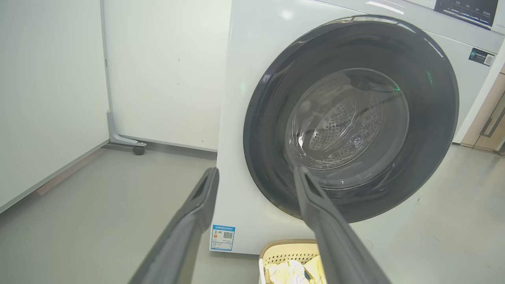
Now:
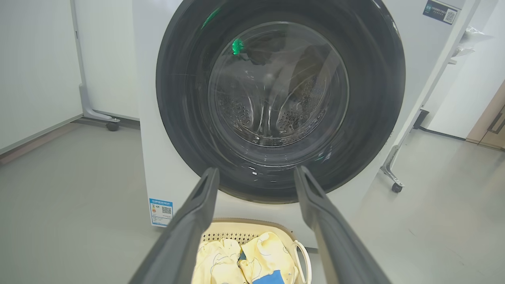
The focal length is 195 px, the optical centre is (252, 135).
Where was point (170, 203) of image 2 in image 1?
[233, 228]
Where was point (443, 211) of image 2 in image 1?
[460, 215]
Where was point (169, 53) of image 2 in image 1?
[262, 99]
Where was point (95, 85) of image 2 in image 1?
[123, 111]
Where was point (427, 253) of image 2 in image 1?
[455, 256]
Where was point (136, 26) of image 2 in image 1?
[230, 76]
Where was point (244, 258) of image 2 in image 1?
[309, 277]
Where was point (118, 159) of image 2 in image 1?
[154, 184]
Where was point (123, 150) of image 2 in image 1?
[155, 174]
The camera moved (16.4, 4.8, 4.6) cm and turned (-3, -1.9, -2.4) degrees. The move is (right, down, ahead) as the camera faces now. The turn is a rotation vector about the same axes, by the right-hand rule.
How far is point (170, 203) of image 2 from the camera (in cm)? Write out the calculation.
Match in image 1: (233, 228)
Lens distortion: small
Corrected for the turn = (233, 228) rotated by (3, 1.9, 2.4) degrees = (236, 215)
Parallax in x = 236 − 170 = 66 px
Pixels from centre = 236 − 252 = -16 px
Depth = (focal length × move right − pixels from centre × move ahead) ÷ parallax = (195 × 16.4 − (-16) × 4.6) ÷ 66 = (3198 − (-73.6)) ÷ 66 = 3271.6 ÷ 66 = 49.6 cm
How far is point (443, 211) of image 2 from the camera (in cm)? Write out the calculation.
Match in image 1: (460, 215)
Lens distortion: too large to triangulate
Depth ≈ 82.7 cm
